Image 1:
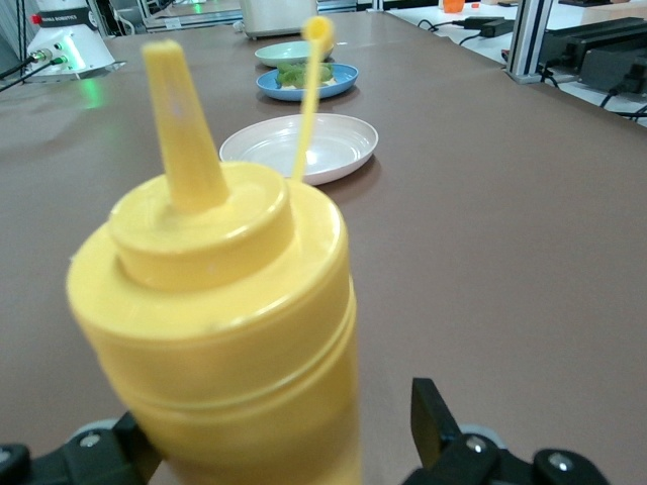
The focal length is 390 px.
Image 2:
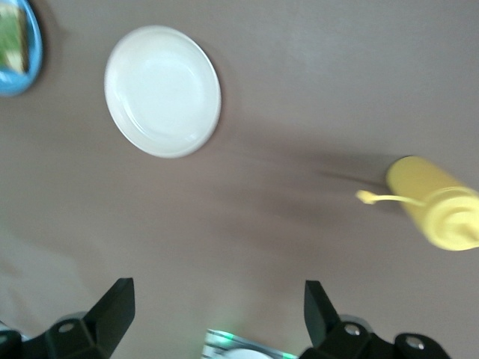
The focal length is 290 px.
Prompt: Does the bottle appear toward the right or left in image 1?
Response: left

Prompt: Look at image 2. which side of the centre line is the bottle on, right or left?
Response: right

